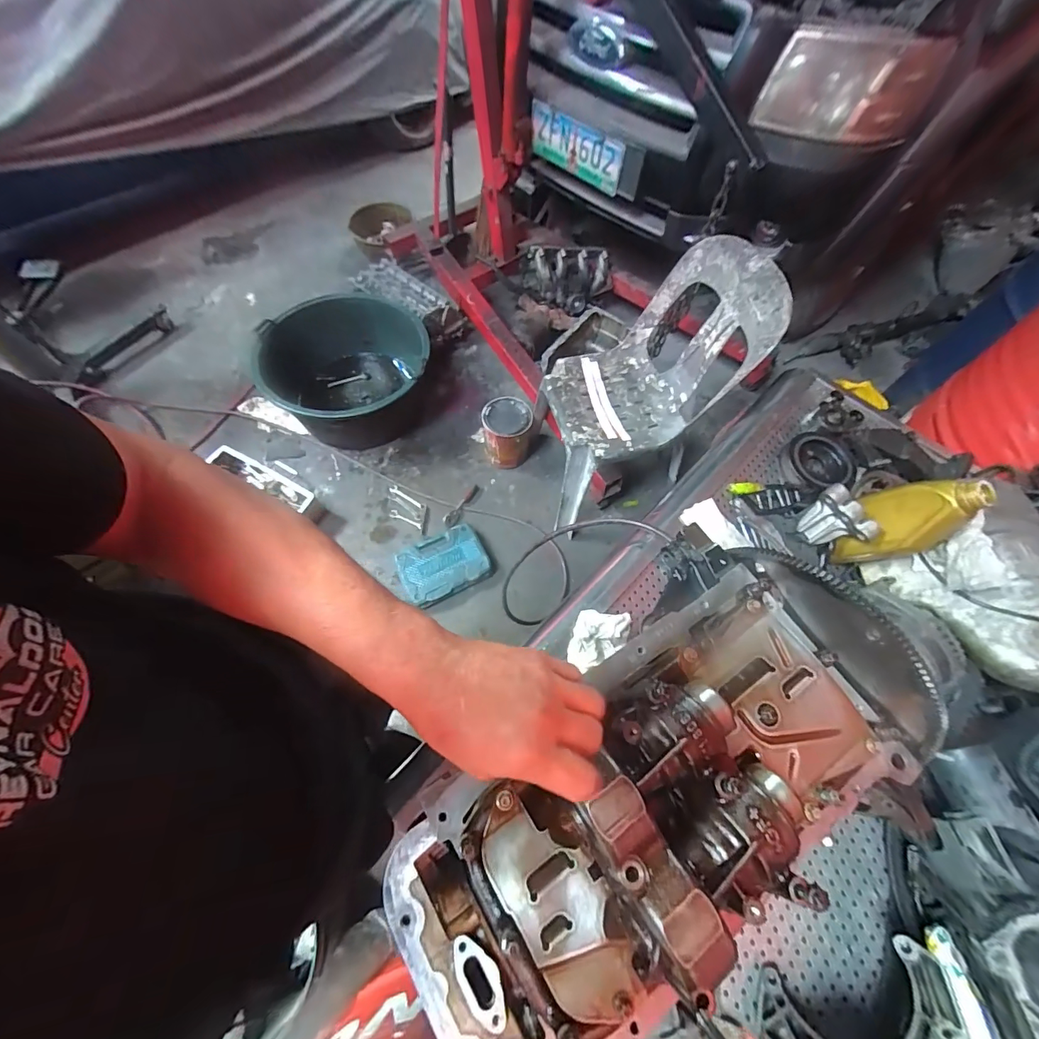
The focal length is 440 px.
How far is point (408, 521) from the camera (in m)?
1.540
